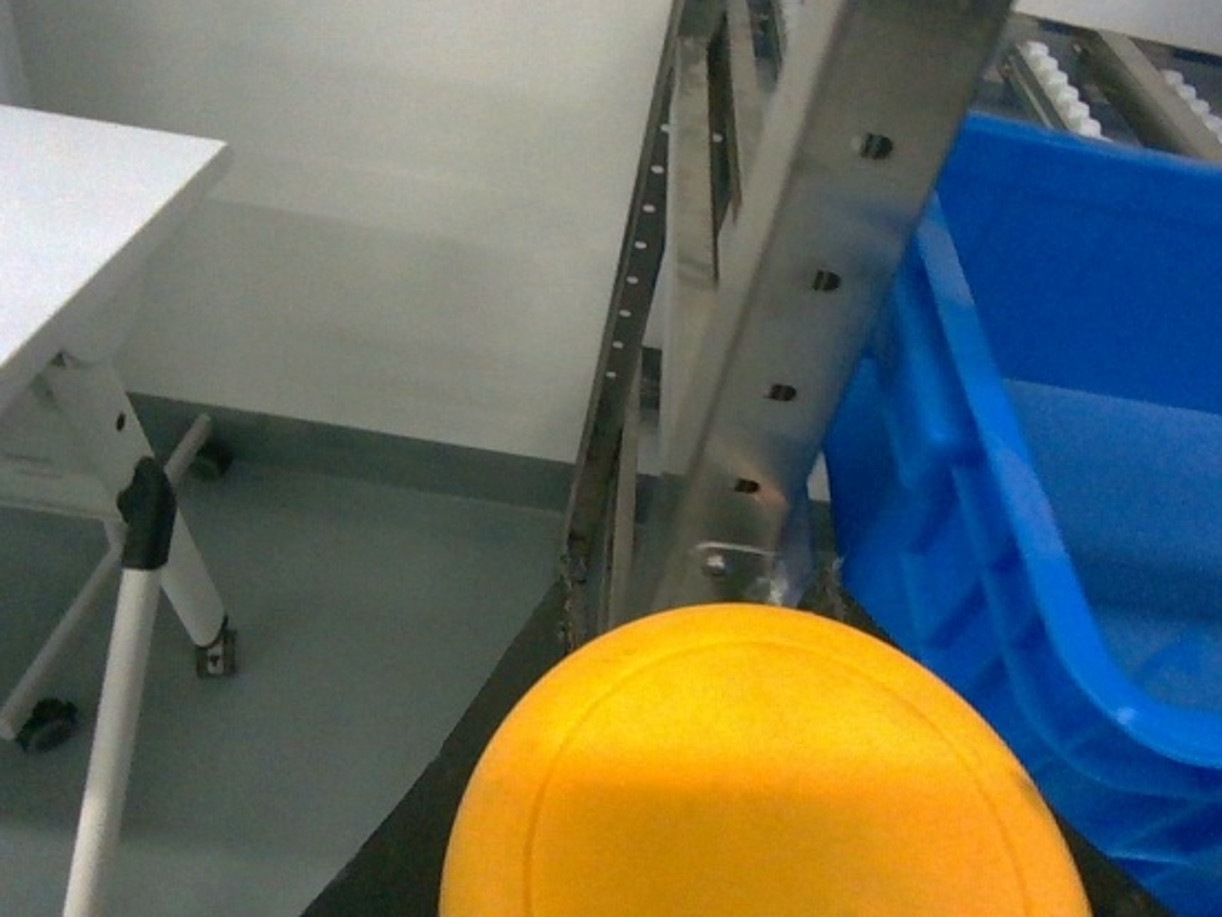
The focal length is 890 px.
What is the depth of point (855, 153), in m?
0.279
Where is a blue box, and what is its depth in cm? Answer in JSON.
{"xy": [1094, 452], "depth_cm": 51.3}
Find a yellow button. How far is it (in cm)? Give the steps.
Location: (762, 774)
Edges: (481, 759), (1015, 759)
Size in the image = 1015 − 481 = 534 px
Physical size ≈ 4.0 cm
Depth = focal length × physical size / size in the image = 890 × 4.0 / 534 = 6.7 cm
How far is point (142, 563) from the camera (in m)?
0.825
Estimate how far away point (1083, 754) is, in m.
0.228
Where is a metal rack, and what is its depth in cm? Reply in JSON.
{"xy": [815, 229], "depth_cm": 29.7}
